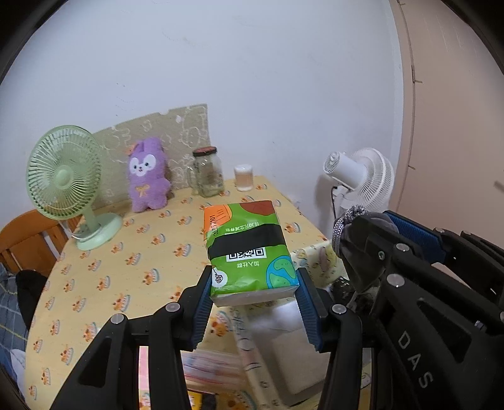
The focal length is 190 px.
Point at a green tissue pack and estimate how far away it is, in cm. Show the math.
Position in the image: (249, 249)
Opposite edges: (207, 252), (286, 243)
Apparent span = √((286 - 207)² + (252 - 243)²) = 80 px
Physical span ≈ 5.0 cm
Distance = focal length × physical span / apparent span = 190 × 5.0 / 80 = 11.9 cm
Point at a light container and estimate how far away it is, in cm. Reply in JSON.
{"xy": [283, 341], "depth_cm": 19.4}
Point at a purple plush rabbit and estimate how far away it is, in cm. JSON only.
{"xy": [146, 177], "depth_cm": 48.9}
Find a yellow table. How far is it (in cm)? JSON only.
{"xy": [104, 268], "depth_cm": 32.5}
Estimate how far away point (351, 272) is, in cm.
12.1
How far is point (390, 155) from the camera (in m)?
0.889
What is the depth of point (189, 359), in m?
0.176
